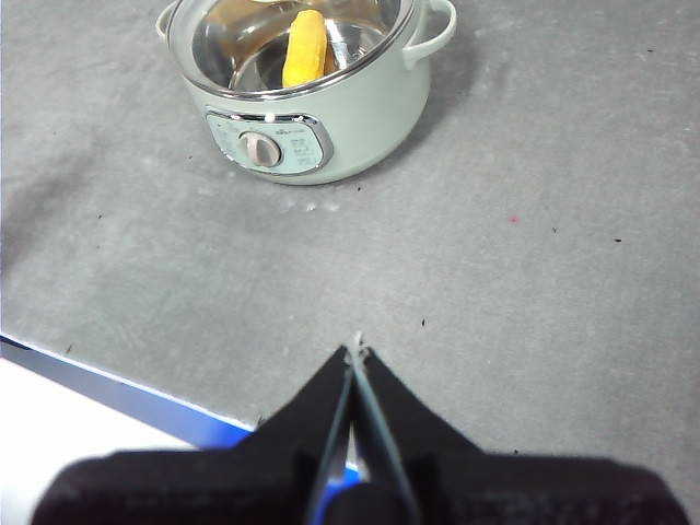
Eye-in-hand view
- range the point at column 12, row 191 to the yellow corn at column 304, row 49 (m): 0.40
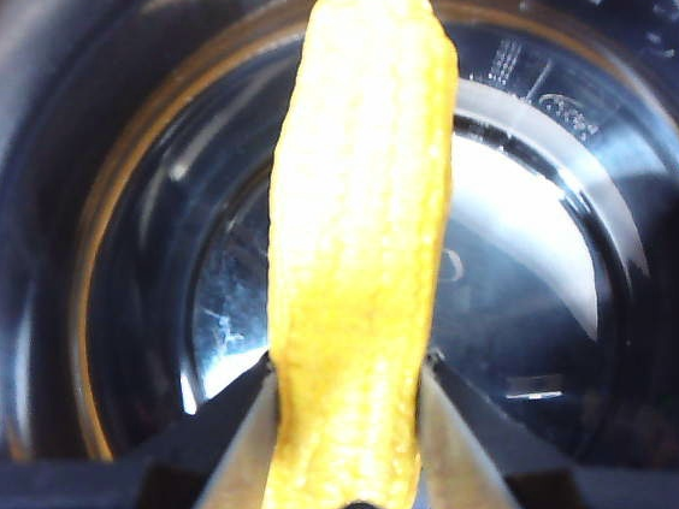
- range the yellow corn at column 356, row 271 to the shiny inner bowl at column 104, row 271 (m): 0.09
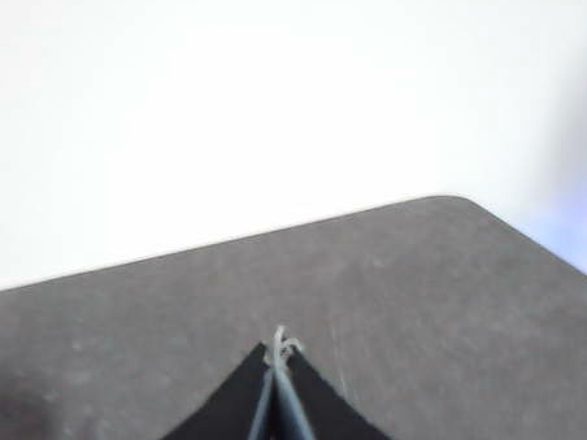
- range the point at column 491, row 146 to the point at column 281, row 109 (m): 0.31
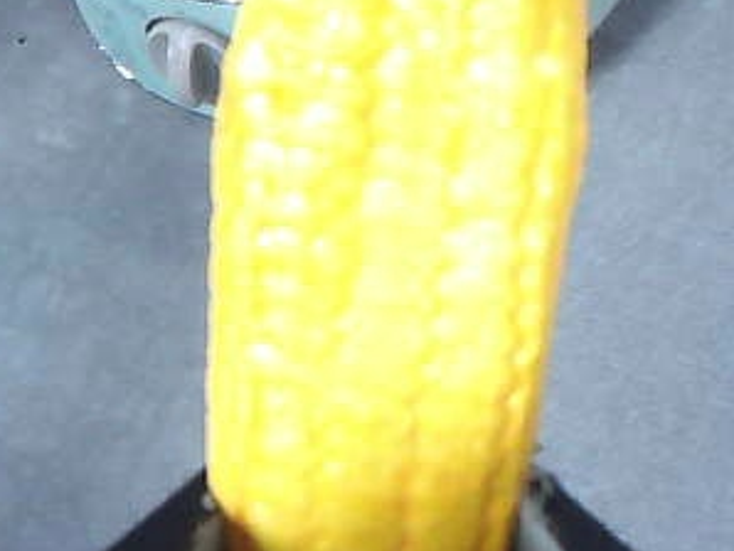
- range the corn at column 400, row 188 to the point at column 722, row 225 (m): 0.34
